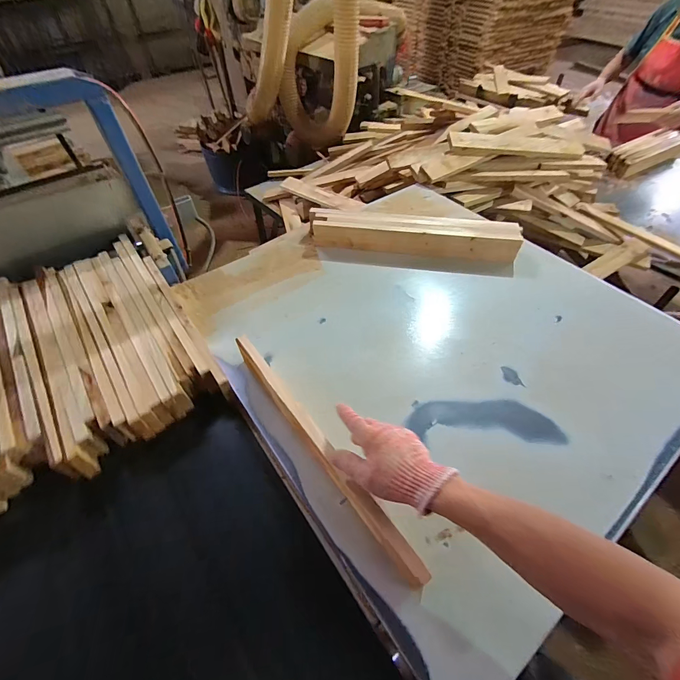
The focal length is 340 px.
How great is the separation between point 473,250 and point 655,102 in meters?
1.97

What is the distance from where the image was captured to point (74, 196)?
97.3cm

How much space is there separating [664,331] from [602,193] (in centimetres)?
127.5

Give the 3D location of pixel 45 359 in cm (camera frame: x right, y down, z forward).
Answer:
(-54.4, 3.7, 62.6)

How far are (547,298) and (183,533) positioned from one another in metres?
0.85

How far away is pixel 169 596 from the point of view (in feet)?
1.51

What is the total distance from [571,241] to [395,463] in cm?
121.6

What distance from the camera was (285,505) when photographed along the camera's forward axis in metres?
0.53

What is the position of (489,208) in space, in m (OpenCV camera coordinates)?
(0.536, -0.470, 1.212)

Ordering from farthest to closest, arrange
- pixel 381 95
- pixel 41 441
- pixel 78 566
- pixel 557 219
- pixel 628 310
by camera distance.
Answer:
1. pixel 381 95
2. pixel 557 219
3. pixel 628 310
4. pixel 41 441
5. pixel 78 566

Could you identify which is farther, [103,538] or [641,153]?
[641,153]

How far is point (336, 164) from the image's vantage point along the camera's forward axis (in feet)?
5.09

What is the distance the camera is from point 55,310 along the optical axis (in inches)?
28.07

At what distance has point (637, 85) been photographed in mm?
1853

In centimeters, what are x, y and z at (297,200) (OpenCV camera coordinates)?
(-18.8, -62.1, 150.5)

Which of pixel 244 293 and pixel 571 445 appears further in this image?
pixel 244 293

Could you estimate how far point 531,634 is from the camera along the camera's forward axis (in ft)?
1.38

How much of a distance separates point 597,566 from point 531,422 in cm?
31.2

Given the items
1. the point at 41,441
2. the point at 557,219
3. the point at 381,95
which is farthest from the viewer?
the point at 381,95

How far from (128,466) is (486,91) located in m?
2.87

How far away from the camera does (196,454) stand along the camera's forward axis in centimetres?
59.1

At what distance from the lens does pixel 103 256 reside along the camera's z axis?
0.81 metres
